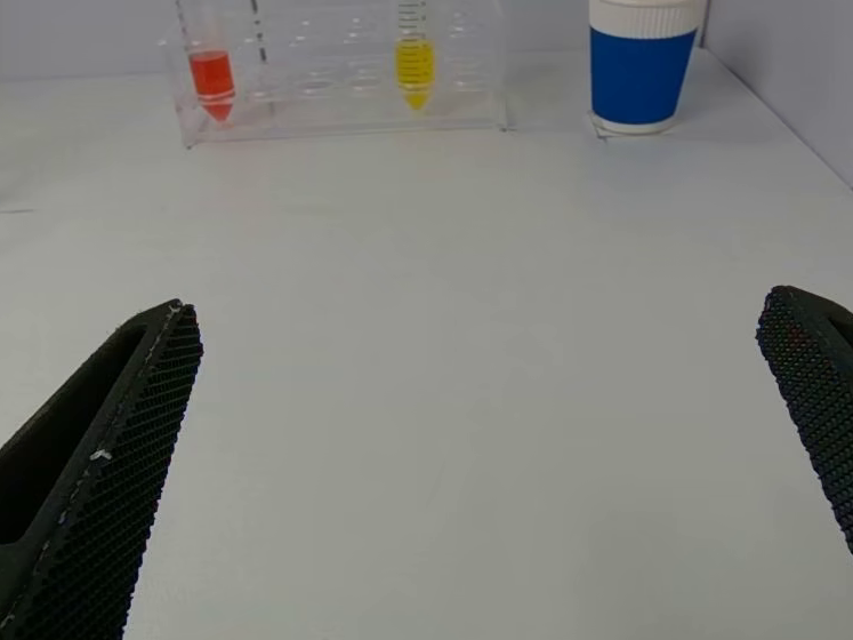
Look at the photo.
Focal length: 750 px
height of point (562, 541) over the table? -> 0.0 cm
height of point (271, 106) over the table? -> 2.2 cm
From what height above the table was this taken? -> 21.8 cm
